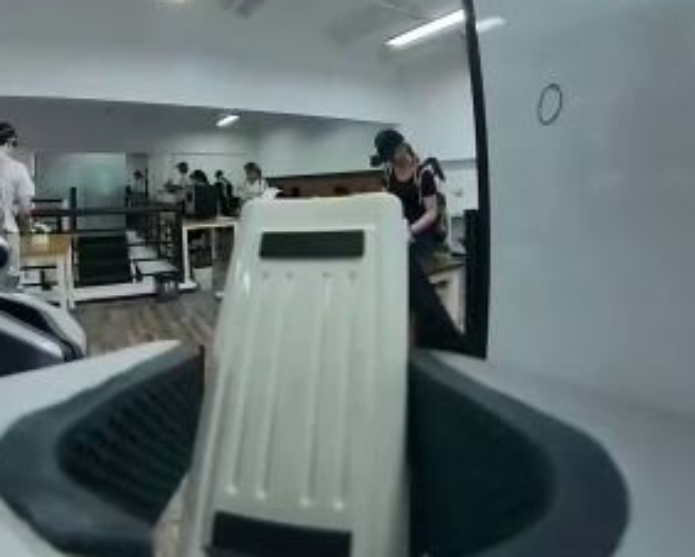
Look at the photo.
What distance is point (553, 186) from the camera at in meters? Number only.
0.55
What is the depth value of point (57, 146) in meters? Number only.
4.05
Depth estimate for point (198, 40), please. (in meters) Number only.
3.91
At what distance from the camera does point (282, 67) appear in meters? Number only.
4.64
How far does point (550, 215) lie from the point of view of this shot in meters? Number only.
0.56
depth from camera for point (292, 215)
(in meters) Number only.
0.10
